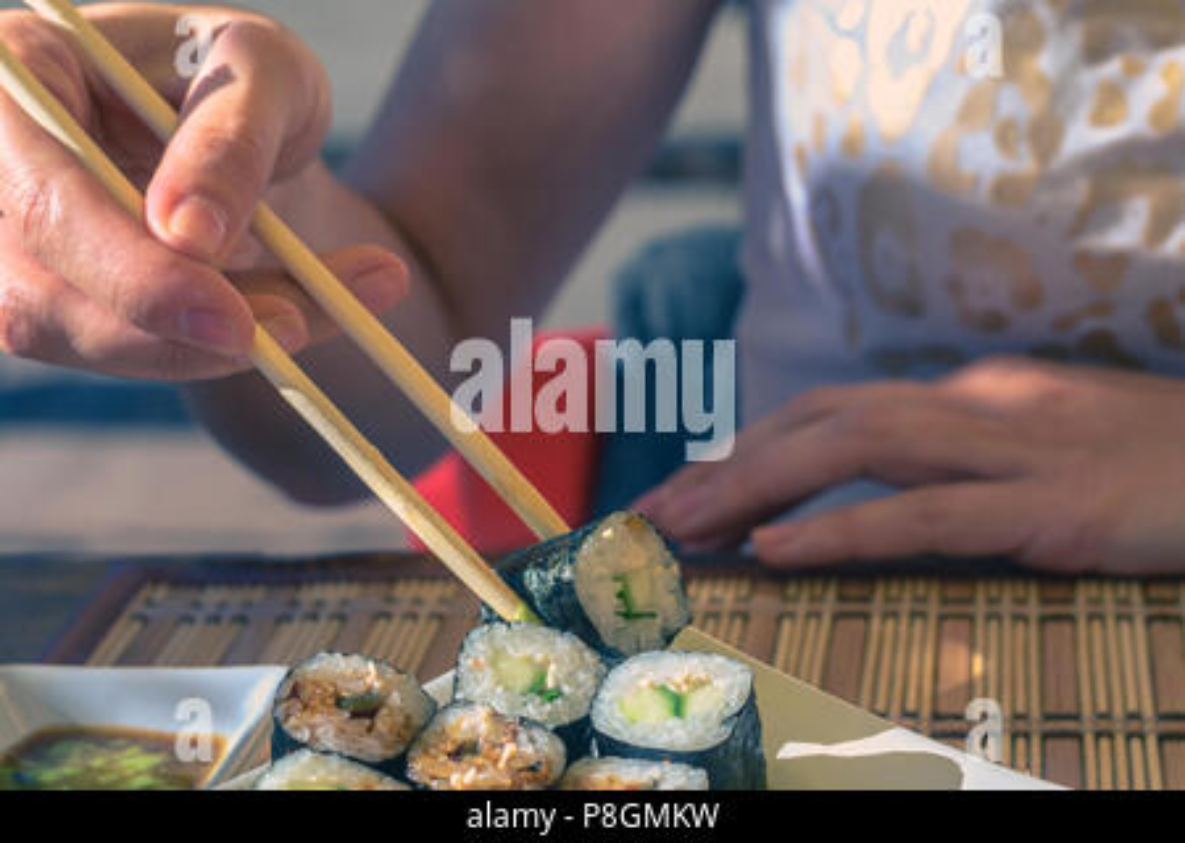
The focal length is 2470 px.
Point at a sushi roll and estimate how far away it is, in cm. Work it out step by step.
Position in the image: (604, 586)
Opposite edges: (504, 559), (685, 607)
Size in the image = √((685 − 504)² + (607 − 559)²) = 187 px
Real size ≈ 3.5 cm
Distance = focal length × real size / size in the image = 2470 × 3.5 / 187 = 46.2 cm
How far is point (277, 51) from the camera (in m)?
0.487
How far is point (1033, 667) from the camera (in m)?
0.493
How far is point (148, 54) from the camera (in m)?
0.513
